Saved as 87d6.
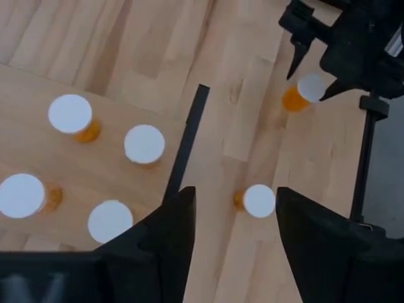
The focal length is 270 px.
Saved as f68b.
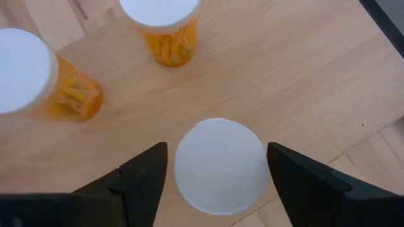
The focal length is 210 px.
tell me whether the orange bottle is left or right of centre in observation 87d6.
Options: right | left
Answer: right
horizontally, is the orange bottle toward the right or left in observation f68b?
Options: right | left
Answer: left
